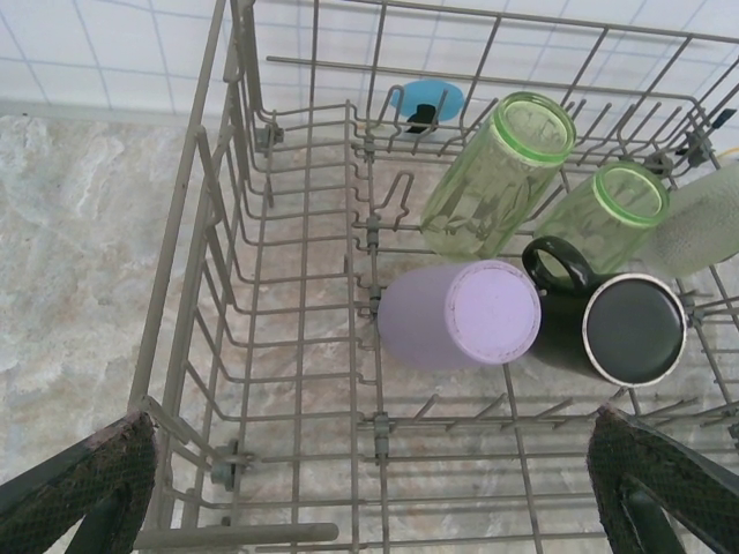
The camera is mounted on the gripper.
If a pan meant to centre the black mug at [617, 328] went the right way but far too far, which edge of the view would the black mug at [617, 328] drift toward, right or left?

Left

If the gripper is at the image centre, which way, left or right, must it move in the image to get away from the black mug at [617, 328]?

Left

